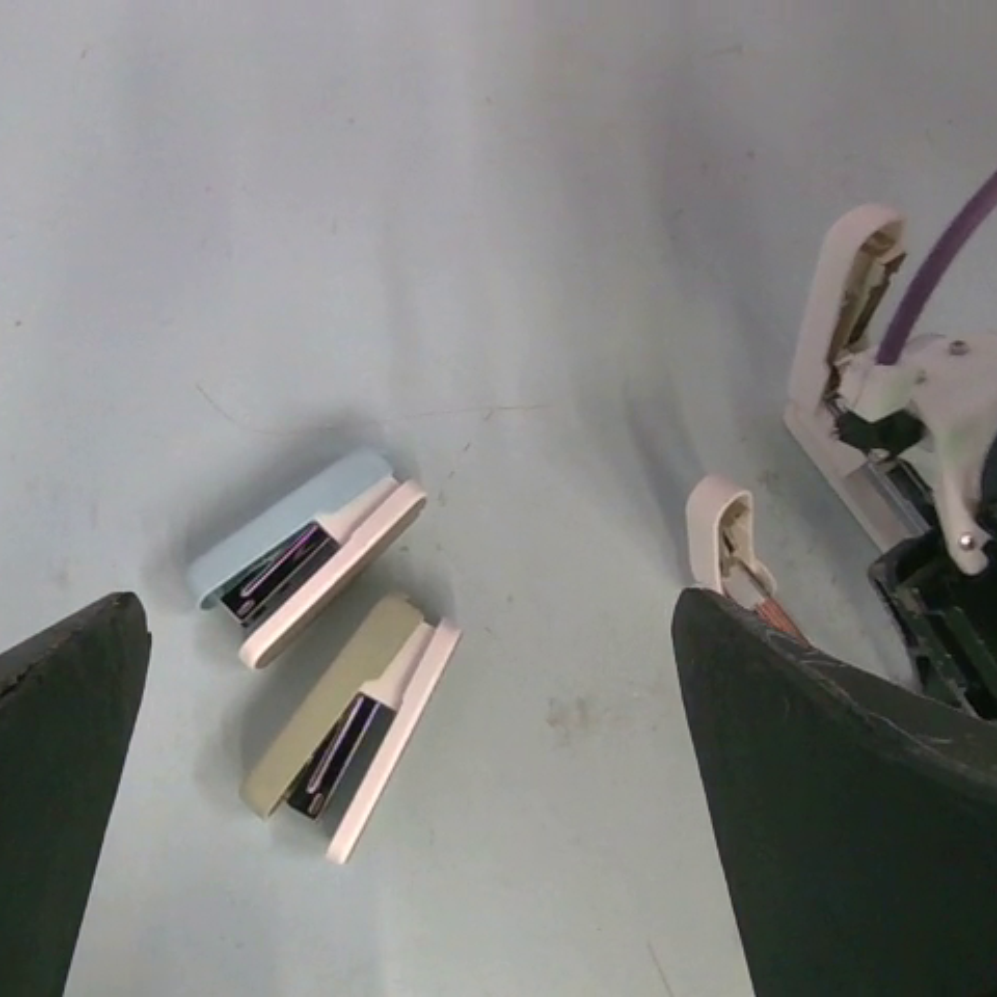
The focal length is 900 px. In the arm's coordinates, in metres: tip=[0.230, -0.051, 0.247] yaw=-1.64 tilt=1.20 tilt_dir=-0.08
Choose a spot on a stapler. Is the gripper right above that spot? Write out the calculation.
Stapler: at (364, 701)
Where the gripper would land: (397, 715)
Gap right in the picture: about -0.013 m
Gap up in the picture: about 0.006 m
Picture right, in the arm's axes = (cos(yaw), sin(yaw)) = (cos(-1.64), sin(-1.64)) = (-0.069, -0.998)
Picture up, in the arm's axes = (-sin(yaw), cos(yaw)) = (0.998, -0.069)
Move = gap right * picture right + gap up * picture up = -0.013 * (-0.069, -0.998) + 0.006 * (0.998, -0.069) = (0.007, 0.013) m
New position = tip + move = (0.230, -0.051) + (0.007, 0.013) = (0.237, -0.038) m
Length of the move = sqrt(0.007^2 + 0.013^2) = 0.015 m
Lined up (within 0.02 m)? 0.015 < 0.02, so yes
